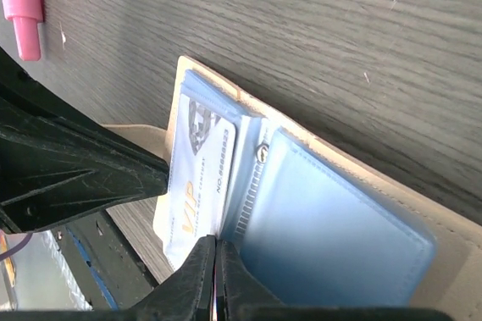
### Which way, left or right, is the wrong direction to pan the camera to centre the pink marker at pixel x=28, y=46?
Right.

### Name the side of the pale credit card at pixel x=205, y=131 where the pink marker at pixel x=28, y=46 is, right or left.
Left.

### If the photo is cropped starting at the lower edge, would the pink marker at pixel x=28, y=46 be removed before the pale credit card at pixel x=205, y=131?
No.

